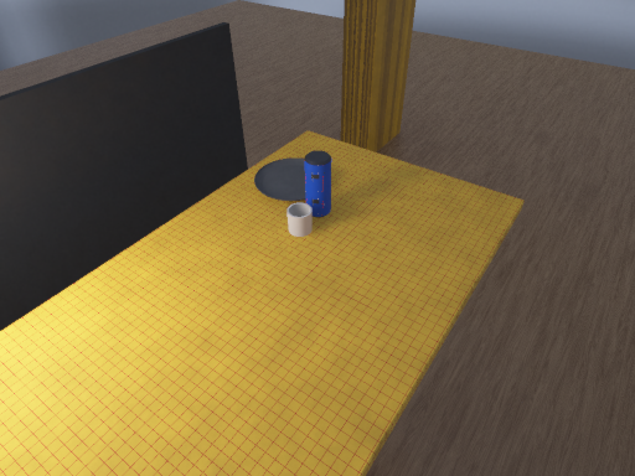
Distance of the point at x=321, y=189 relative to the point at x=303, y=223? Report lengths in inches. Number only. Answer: 3.2
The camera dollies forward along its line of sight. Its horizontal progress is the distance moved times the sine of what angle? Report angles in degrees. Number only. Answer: 49
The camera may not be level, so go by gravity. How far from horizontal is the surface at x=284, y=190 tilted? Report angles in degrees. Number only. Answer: 0
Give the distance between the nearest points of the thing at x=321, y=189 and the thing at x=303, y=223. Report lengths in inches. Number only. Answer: 0.8
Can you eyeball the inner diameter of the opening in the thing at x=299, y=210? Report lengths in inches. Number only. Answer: 1.7
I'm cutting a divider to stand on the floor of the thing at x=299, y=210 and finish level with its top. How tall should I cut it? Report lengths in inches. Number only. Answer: 1.8
